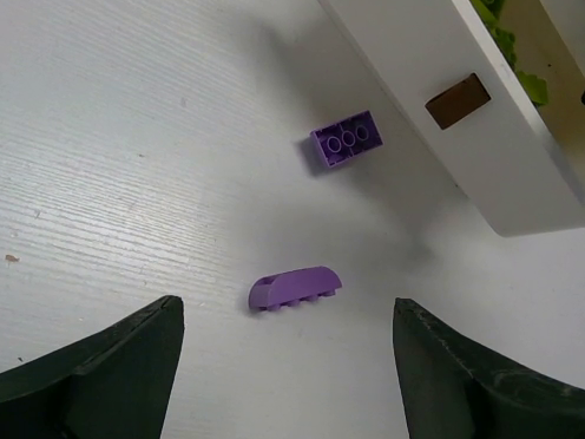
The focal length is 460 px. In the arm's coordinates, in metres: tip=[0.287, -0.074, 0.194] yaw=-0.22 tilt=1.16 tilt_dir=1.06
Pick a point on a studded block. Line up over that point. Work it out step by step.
Studded block: at (346, 139)
Where the gripper would land: (144, 325)
Error right in the image ≈ 0.146 m
Error up in the image ≈ 0.154 m
Image right, in the arm's axes = (cos(yaw), sin(yaw)) = (cos(-0.22), sin(-0.22)) = (0.976, -0.218)
Image up, in the arm's axes = (-sin(yaw), cos(yaw)) = (0.218, 0.976)
Move = error right · image right + error up · image up = 0.146 · (0.976, -0.218) + 0.154 · (0.218, 0.976) = (0.176, 0.118) m
Target = tip + move = (0.287, -0.074) + (0.176, 0.118) = (0.463, 0.044) m
Distance to move = √(0.176² + 0.118²) = 0.212 m
Lined up before the move (within 0.02 m)? 0.212 ≥ 0.02, so no
